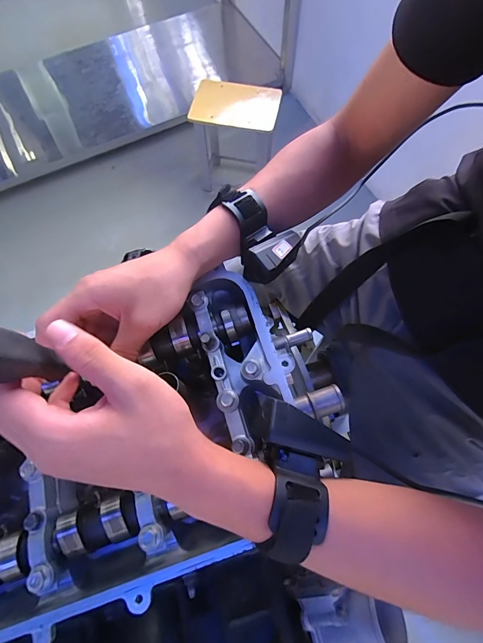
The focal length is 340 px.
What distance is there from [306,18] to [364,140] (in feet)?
5.157

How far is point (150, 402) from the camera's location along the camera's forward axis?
205 mm

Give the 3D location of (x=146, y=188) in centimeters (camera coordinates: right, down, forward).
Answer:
(-46.8, -66.6, 167.8)

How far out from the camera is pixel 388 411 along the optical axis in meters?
0.439

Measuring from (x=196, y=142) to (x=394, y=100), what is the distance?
5.396ft

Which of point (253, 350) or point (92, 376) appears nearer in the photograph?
point (92, 376)

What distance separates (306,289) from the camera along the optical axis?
52.8 cm

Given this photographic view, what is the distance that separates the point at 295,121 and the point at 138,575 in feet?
6.707

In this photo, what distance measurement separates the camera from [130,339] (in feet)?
0.916

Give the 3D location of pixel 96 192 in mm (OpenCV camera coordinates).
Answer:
(-694, -626, 1647)

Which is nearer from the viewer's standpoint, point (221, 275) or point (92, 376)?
point (92, 376)

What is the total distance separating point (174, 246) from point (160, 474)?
180 millimetres

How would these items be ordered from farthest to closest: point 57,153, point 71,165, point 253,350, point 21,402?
point 57,153
point 71,165
point 253,350
point 21,402

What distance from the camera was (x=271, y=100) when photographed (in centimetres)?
131.3

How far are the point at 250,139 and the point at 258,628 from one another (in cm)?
180.5

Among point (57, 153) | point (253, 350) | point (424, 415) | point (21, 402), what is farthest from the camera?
point (57, 153)

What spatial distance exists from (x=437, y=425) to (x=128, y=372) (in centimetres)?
36.3

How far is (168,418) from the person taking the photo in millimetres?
208

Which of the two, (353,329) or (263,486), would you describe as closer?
(263,486)

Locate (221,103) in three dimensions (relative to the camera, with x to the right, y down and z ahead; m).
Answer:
(-0.077, -0.864, 1.317)

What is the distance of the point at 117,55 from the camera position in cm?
187.3

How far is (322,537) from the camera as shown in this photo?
0.209 metres

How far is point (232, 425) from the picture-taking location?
0.303 meters
